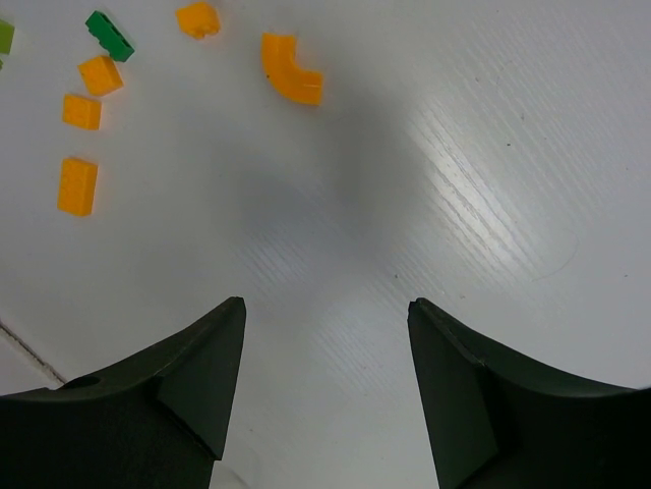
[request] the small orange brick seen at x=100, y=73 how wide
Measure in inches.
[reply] 0.7 in
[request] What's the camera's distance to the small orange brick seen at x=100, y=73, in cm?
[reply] 21.5 cm
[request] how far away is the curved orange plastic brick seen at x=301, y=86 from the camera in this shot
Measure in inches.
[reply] 8.2 in
